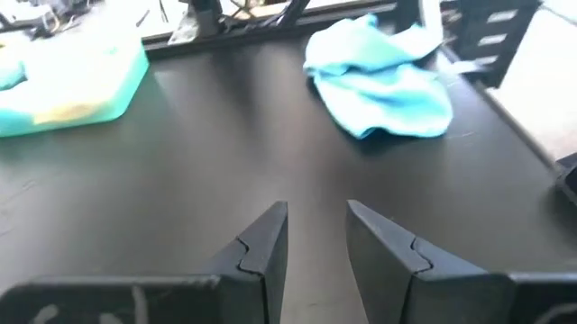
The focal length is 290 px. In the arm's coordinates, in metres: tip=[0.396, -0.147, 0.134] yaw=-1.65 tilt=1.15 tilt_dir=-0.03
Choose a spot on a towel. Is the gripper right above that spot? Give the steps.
Towel: at (381, 94)
Where the gripper would land: below the image
Offset right in the image: about 0.086 m
Offset up in the image: about 0.241 m
Image right, in the arm's axes = (cos(yaw), sin(yaw)) = (cos(-1.65), sin(-1.65)) = (-0.079, -0.997)
Image up, in the arm's axes = (-sin(yaw), cos(yaw)) = (0.997, -0.079)
Move = offset right * image right + offset up * image up = 0.086 * (-0.079, -0.997) + 0.241 * (0.997, -0.079) = (0.233, -0.105) m
Goal = tip + move = (0.396, -0.147) + (0.233, -0.105) = (0.629, -0.252) m
Distance to move = sqrt(0.233^2 + (-0.105)^2) = 0.256 m
Lined up (within 0.02 m)? 0.256 >= 0.02, so no
